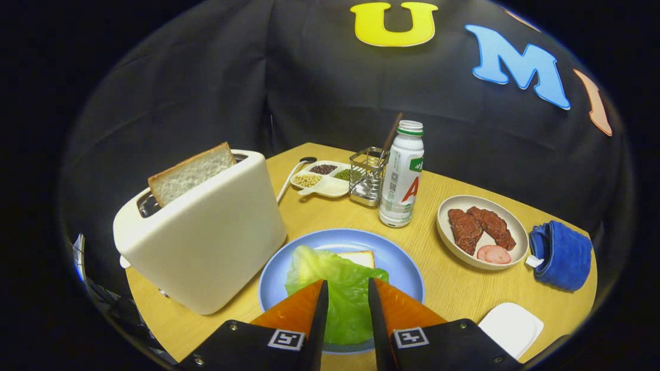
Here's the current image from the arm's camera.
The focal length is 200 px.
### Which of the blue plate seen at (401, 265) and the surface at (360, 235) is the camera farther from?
The surface at (360, 235) is the more distant one.

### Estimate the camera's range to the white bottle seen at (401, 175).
The white bottle seen at (401, 175) sits about 28.9 cm away.

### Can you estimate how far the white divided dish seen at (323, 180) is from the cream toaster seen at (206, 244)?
Estimated: 35.1 cm.

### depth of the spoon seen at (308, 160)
It's about 64.6 cm away.

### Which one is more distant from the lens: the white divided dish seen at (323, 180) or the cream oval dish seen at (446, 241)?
The white divided dish.

